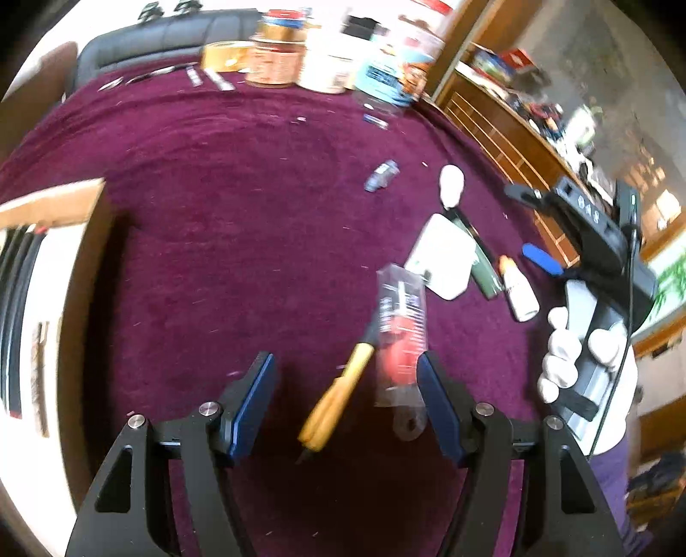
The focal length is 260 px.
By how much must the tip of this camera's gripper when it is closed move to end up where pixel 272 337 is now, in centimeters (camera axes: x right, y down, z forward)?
(-4.2, -0.7, 1.9)

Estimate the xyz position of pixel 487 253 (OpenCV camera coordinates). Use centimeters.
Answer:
(14.2, -3.7, 23.3)

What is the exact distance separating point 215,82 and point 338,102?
0.654 ft

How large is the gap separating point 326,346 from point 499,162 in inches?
40.30

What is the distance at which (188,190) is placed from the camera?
0.577ft

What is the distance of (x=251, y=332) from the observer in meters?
0.146

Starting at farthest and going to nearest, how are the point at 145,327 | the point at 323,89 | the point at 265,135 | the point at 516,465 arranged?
the point at 323,89 > the point at 265,135 > the point at 516,465 > the point at 145,327

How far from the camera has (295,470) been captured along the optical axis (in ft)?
0.385

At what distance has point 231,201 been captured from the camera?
18.4cm

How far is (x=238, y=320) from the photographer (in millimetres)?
147

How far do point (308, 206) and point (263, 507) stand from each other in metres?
0.213

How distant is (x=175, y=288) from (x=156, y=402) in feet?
0.234

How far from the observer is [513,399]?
183mm

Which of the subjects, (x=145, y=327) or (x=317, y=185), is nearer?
(x=145, y=327)

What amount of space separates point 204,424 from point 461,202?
326 millimetres

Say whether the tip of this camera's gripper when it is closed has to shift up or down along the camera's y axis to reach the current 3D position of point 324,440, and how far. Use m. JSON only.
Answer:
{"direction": "down", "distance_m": 0.045}

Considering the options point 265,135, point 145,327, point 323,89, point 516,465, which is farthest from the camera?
point 323,89

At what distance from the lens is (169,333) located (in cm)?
12.8

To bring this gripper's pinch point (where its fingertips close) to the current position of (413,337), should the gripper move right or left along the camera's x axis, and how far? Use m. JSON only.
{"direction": "right", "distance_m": 0.042}

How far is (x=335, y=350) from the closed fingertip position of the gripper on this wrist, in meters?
0.028

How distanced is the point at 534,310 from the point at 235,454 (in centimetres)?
25.9

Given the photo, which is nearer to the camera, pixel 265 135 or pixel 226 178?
pixel 226 178

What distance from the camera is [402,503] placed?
0.399ft

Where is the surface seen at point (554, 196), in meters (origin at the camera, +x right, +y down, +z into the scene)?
(0.155, -0.069, 0.140)

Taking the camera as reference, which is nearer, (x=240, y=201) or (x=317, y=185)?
(x=240, y=201)

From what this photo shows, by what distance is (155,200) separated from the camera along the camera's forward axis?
162 millimetres

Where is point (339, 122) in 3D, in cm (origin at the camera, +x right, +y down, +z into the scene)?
(-0.7, -21.8, 29.2)
